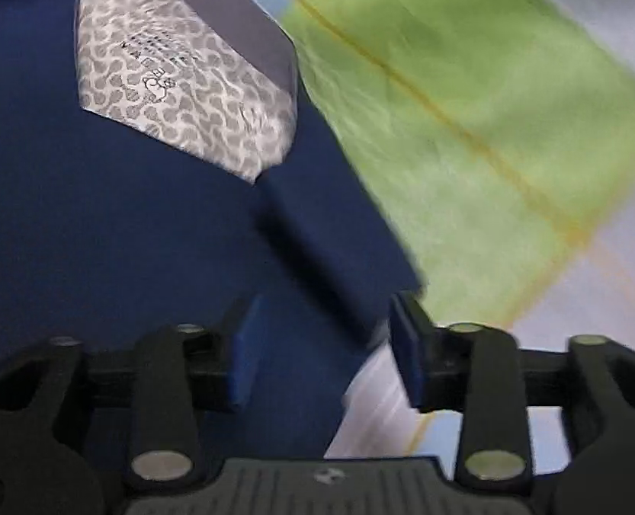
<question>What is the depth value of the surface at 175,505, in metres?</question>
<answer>I'd say 0.056 metres.</answer>
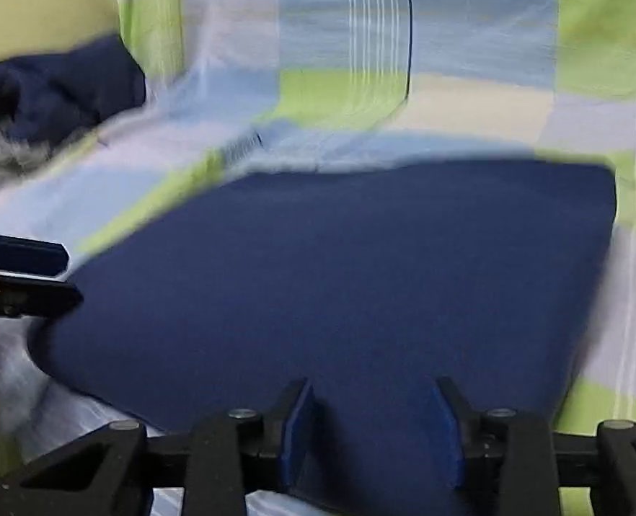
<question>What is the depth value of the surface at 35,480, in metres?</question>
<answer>I'd say 0.073 metres.</answer>
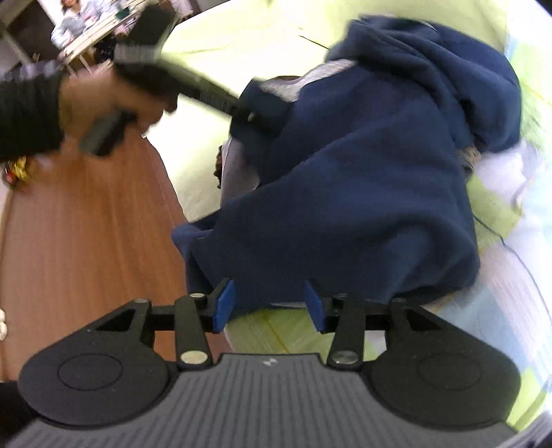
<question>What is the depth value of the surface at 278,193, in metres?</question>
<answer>I'd say 0.209 metres.</answer>
